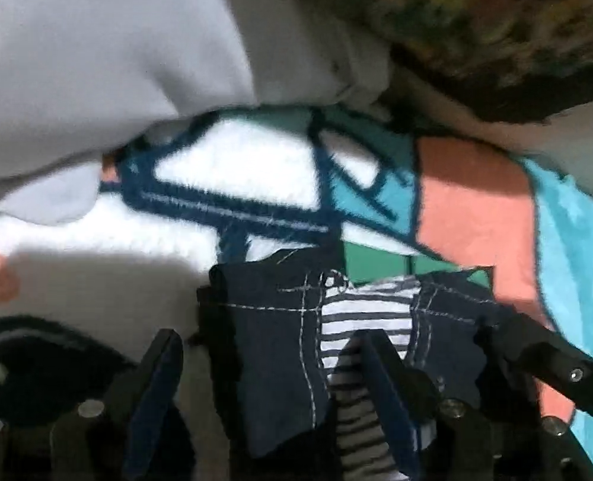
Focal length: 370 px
How much distance separates the camera from the spot at pixel (248,202)?
15.5 centimetres.
Is it the spot at pixel (5,107) or the spot at pixel (448,324) that's closer to the camera?
The spot at pixel (5,107).
Based on this photo, what's the distance between the spot at pixel (421,3) and the spot at pixel (248,202)?
10.6 centimetres.
Any idea how far the spot at pixel (5,107) is from the spot at pixel (243,208)?
10.3 centimetres.
Ranking the spot at pixel (127,448) and the spot at pixel (243,208) by distance from the camera, which comes out farther?
The spot at pixel (243,208).
how far away is the spot at pixel (525,97) from the camera in this shot
12.8 centimetres.
